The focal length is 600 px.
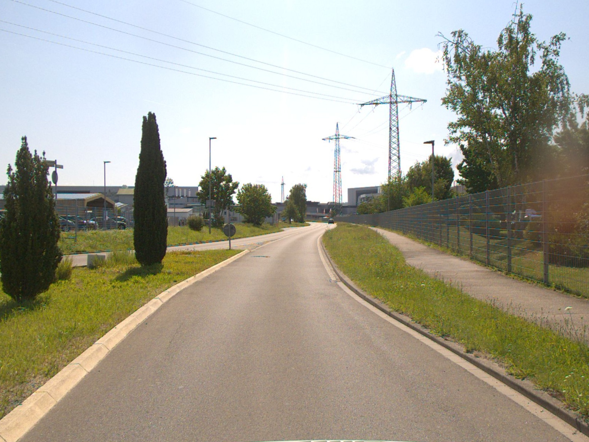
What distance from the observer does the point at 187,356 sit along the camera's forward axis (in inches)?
274

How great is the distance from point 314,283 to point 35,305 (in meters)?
6.82

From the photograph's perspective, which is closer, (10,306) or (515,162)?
(10,306)

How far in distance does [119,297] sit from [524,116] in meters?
17.5

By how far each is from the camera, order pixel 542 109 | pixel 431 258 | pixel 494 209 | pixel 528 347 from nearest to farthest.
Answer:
pixel 528 347
pixel 494 209
pixel 431 258
pixel 542 109

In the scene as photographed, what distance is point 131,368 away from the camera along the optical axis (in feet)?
21.0

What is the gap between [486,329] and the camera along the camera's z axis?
24.4ft

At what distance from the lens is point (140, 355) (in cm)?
692

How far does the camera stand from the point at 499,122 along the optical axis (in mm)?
24026

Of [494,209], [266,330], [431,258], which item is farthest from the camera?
[431,258]

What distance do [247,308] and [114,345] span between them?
3.58 m

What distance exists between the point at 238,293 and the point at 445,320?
18.1ft

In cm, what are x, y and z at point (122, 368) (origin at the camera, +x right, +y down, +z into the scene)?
(-182, 149, 642)

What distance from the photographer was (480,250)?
1844 cm

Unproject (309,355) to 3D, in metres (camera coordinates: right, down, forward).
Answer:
(0.17, 1.48, 6.95)

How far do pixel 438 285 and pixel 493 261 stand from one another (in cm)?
538

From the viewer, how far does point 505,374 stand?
18.8ft

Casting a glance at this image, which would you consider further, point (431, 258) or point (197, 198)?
point (197, 198)

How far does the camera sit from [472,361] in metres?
6.50

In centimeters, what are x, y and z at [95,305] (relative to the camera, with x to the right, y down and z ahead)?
(-341, 138, 1042)

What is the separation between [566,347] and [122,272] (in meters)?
12.8

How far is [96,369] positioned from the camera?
629cm

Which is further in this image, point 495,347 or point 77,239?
point 77,239
